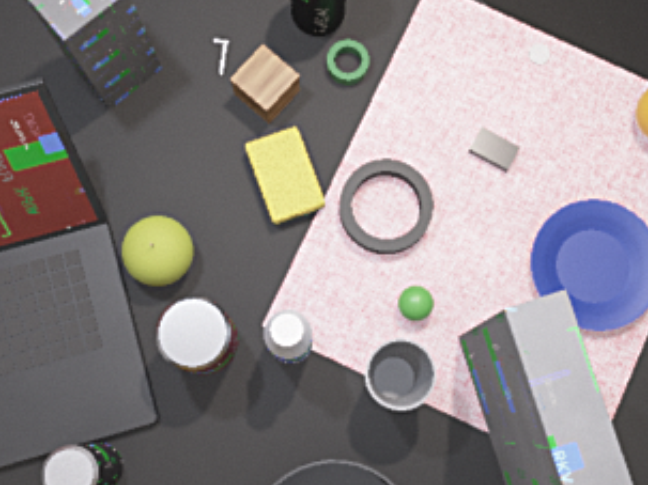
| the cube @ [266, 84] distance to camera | 112.8 cm |
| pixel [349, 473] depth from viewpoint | 110.6 cm |
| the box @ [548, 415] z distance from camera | 83.1 cm |
